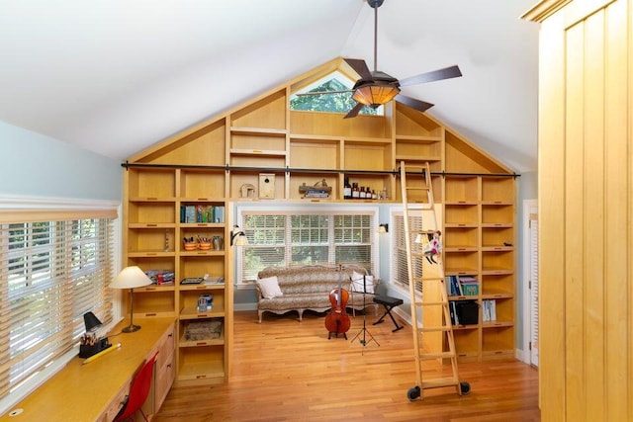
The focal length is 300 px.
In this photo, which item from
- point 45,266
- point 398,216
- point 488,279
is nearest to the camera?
point 45,266

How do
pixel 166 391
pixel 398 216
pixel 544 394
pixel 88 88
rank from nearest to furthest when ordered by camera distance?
pixel 544 394 → pixel 88 88 → pixel 166 391 → pixel 398 216

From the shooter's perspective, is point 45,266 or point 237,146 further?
point 237,146

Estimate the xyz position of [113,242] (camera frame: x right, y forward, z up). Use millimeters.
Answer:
(-2149, 3221, -335)

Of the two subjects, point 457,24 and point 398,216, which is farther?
point 398,216

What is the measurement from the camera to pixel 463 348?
418 cm

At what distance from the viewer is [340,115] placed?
13.0ft

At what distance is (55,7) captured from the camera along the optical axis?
118cm

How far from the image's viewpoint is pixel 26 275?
2.02m

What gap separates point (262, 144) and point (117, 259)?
205cm

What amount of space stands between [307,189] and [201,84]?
168cm

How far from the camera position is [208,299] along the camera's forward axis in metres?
3.59

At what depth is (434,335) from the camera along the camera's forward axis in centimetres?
411

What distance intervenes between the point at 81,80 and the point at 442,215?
3842mm

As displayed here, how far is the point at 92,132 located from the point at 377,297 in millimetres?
4667

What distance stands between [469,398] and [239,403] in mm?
2437

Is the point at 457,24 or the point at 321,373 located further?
the point at 321,373

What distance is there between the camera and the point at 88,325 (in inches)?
97.3

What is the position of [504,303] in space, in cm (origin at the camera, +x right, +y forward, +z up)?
(262, 424, -129)

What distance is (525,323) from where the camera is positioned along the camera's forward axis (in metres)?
4.05

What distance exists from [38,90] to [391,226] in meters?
5.69

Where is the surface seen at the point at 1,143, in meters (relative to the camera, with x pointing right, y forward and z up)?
(-1.76, 1.70, 0.38)

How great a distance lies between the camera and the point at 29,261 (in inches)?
80.6
